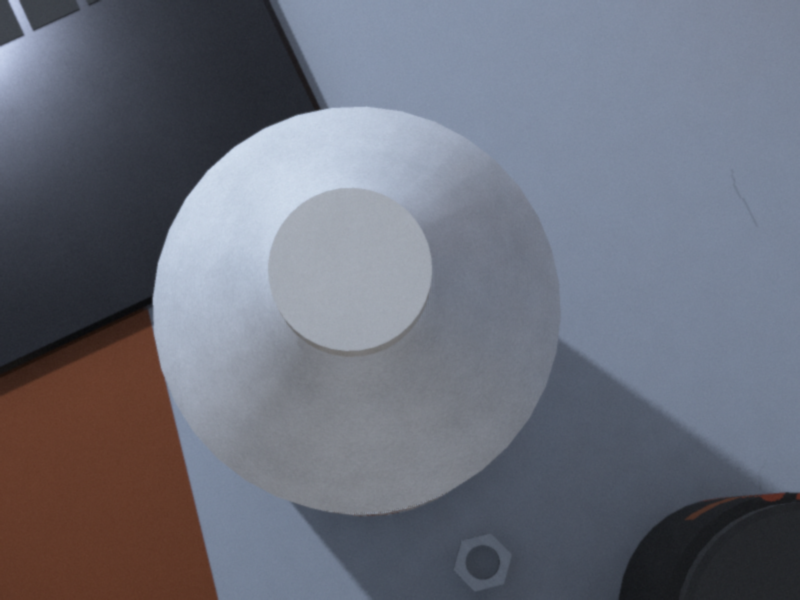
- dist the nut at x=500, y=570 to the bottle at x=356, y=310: 31 centimeters
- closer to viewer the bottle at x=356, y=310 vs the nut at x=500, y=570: the bottle
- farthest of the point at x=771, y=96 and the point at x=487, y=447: the point at x=771, y=96
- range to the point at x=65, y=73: 74 centimeters
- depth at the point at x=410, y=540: 74 centimeters
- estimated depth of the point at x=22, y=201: 73 centimeters
